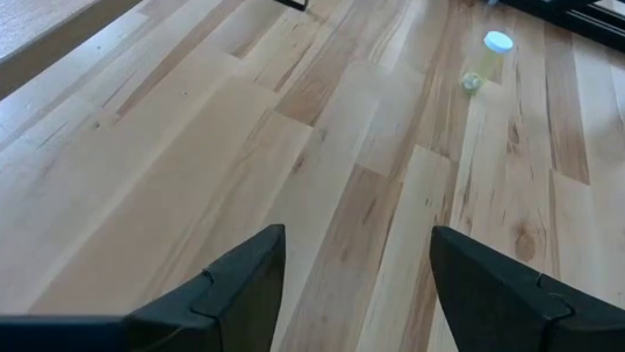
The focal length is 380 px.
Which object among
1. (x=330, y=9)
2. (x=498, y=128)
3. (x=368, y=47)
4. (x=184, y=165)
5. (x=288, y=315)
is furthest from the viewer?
(x=330, y=9)

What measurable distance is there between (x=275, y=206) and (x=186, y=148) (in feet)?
0.270

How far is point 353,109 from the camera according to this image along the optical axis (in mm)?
346

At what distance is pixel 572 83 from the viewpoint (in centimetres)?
44.4

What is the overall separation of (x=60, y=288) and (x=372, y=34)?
0.367 m

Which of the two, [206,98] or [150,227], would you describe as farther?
[206,98]

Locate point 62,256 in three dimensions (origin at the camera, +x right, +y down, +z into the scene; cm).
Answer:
(-15.0, 4.8, 23.1)

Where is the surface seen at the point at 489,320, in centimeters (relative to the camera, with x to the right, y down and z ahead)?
(3.6, 3.0, 7.5)

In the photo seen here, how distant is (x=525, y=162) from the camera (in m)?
0.348

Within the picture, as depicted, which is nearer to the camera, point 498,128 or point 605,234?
point 605,234

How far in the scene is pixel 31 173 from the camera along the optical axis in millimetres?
256

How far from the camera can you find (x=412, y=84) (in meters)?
0.383

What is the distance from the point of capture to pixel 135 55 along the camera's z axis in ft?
1.095

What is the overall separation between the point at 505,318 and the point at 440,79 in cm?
36.6

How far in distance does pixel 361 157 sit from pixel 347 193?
1.54 inches

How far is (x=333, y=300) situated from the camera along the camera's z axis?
24.3 centimetres

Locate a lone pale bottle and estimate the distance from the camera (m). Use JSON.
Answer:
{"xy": [486, 59], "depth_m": 0.362}

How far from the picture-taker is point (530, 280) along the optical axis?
0.071 metres
